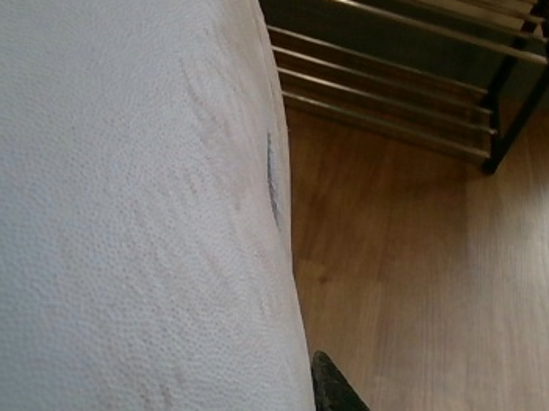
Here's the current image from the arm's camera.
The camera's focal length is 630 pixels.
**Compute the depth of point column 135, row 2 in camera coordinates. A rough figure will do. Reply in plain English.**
The distance from the camera to point column 135, row 2 is 0.08 meters.

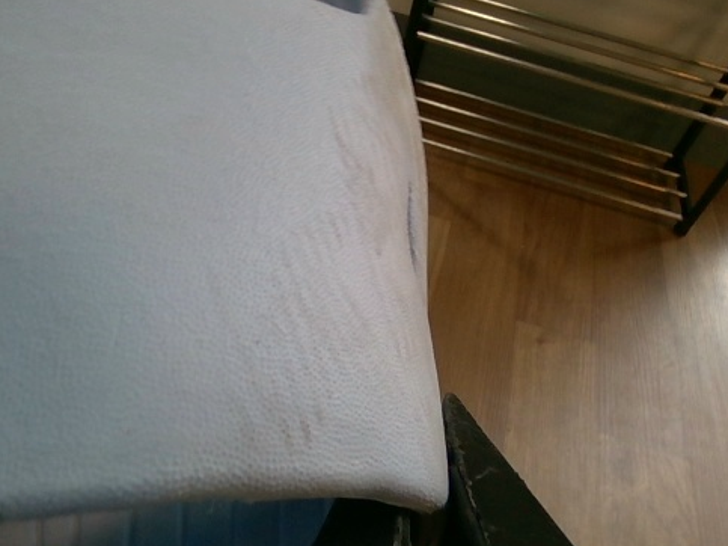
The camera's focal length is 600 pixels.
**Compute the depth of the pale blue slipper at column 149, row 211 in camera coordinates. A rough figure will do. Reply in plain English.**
The distance from the camera to the pale blue slipper at column 149, row 211 is 0.06 meters.

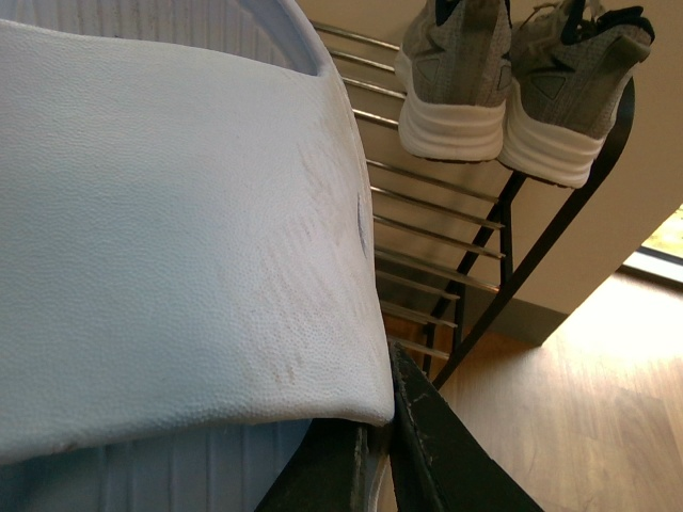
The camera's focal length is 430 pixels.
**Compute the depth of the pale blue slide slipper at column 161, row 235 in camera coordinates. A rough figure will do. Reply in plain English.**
The distance from the camera to the pale blue slide slipper at column 161, row 235 is 0.06 meters.

